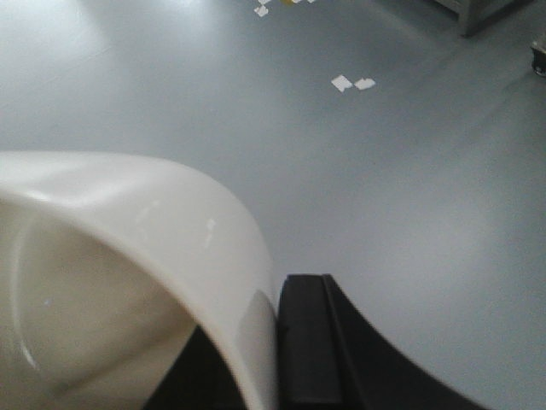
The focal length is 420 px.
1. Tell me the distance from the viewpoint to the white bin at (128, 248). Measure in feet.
0.3
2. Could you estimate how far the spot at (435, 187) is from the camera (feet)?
4.1
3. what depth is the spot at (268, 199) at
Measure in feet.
4.4
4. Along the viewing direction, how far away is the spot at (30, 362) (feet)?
0.5
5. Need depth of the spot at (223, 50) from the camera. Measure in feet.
5.9
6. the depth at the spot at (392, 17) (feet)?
5.5
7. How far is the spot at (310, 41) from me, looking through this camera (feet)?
5.5
